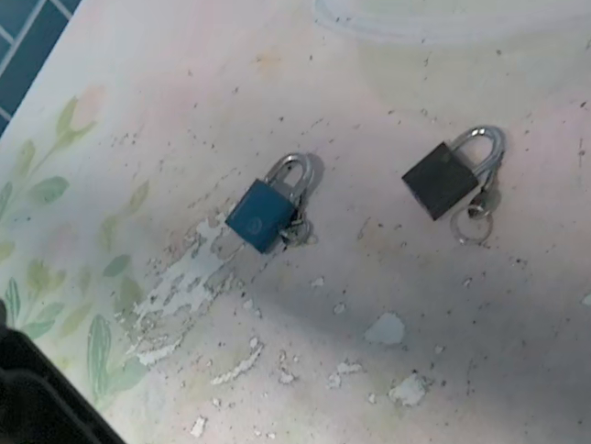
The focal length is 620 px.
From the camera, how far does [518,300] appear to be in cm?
30.9

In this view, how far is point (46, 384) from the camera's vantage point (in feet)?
0.425

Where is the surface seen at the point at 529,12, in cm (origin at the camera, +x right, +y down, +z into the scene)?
(12.8, -10.3, 39.1)

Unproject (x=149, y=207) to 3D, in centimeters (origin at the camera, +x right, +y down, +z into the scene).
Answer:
(-11.1, -0.6, 47.6)

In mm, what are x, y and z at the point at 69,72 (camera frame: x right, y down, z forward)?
(-219, -127, 623)

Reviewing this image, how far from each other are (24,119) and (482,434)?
0.528 m

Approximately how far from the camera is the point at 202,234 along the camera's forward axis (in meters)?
0.435

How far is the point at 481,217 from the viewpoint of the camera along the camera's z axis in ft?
1.117

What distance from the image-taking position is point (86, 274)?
0.477 metres

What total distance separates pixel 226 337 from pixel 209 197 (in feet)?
0.349

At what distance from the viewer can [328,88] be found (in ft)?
1.445

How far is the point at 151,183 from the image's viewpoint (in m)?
0.487

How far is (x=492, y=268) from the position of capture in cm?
32.4

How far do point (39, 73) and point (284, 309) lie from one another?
0.423 metres

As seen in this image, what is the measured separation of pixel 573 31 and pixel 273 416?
25.1 centimetres

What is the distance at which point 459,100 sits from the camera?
0.384 meters

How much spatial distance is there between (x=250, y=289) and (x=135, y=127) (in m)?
0.205

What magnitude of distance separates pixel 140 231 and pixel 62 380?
1.118ft
